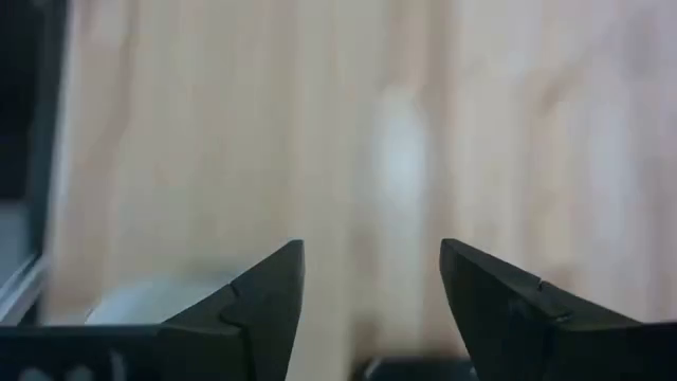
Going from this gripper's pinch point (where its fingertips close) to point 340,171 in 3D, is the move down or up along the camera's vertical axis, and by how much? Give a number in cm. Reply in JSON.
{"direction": "up", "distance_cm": 3.9}

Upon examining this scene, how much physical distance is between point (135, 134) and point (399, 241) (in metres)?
0.28

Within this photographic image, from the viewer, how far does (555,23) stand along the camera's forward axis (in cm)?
39.6

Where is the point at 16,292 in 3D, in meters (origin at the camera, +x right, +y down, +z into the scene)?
(-0.282, 0.087, 0.298)

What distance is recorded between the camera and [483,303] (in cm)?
8.0

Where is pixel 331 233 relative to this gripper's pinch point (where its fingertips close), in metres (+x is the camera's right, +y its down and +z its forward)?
(-0.017, 0.018, 0.198)

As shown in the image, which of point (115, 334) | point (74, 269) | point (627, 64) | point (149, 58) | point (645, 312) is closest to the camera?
point (115, 334)

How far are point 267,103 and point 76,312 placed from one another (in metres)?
0.26

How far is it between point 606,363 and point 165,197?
0.34 metres

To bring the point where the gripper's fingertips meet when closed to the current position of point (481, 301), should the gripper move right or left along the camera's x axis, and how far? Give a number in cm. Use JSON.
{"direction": "right", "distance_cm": 2.3}

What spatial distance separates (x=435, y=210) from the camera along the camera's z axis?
361 mm

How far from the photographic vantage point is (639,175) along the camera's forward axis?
1.267 ft

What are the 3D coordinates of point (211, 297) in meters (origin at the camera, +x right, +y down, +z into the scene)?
(-0.025, 0.021, 0.068)

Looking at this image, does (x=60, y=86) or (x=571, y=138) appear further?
(x=571, y=138)

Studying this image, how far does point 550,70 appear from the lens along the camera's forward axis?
38.9cm

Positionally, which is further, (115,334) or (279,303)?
(279,303)

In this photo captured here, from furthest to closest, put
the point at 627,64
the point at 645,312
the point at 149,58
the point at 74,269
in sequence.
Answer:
the point at 627,64 > the point at 645,312 > the point at 149,58 > the point at 74,269

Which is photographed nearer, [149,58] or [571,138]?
[149,58]

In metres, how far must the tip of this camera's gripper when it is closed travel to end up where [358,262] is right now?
0.24

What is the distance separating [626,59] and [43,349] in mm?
546

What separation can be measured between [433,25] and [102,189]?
37.8 cm

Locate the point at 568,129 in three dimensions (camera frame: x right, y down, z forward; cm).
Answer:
(25.8, -7.1, 38.4)

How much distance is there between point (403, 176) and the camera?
1.186ft

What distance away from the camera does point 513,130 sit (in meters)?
0.38

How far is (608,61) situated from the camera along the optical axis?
39.7 centimetres

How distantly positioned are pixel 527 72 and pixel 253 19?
30.5 centimetres

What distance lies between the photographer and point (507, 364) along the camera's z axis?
0.234ft
